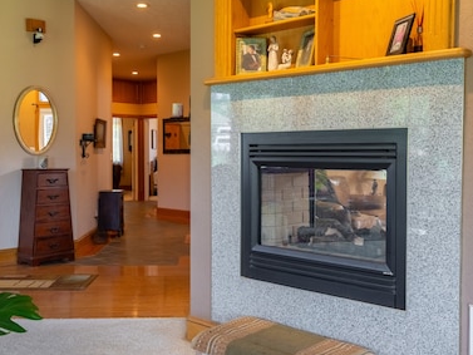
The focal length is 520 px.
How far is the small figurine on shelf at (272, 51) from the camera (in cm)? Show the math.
Edge pixels: (273, 35), (273, 70)
Actual size ~ 20.0 cm
Size in the image = 70 - 35 = 35 px
Distance from the camera = focal length * actual size / size in the image = 520 * 20.0 / 35 = 297.1 cm
